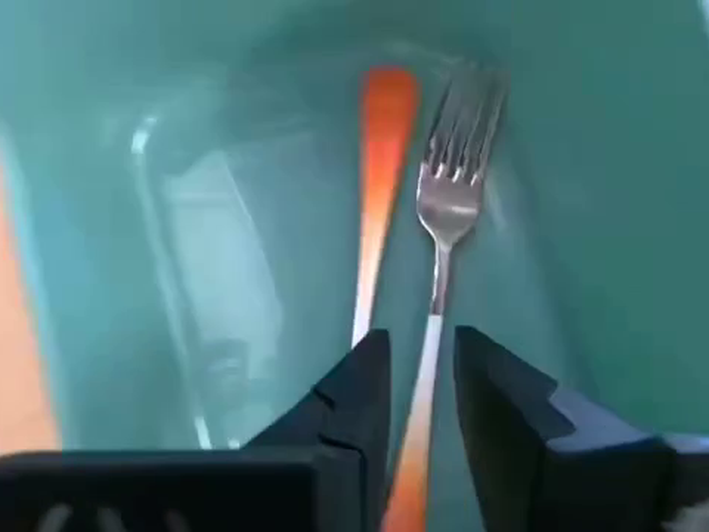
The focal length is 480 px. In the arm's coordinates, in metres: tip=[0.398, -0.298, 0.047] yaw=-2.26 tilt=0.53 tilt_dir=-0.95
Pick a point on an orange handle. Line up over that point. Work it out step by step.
Orange handle: at (406, 495)
Spot straight below the gripper: (390, 346)
Error right in the picture ≈ 0.004 m
Error up in the picture ≈ -0.044 m
Picture right, in the arm's axes = (cos(yaw), sin(yaw)) = (cos(-2.26), sin(-2.26)) = (-0.636, -0.772)
Picture up, in the arm's axes = (-sin(yaw), cos(yaw)) = (0.772, -0.636)
Move = error right * picture right + error up * picture up = 0.004 * (-0.636, -0.772) + (-0.044) * (0.772, -0.636) = (-0.037, 0.025) m
New position = tip + move = (0.398, -0.298) + (-0.037, 0.025) = (0.361, -0.273) m
Length of the move = sqrt((-0.037)^2 + 0.025^2) = 0.045 m
Already lined up (within 0.02 m)? 0.045 >= 0.02, so no
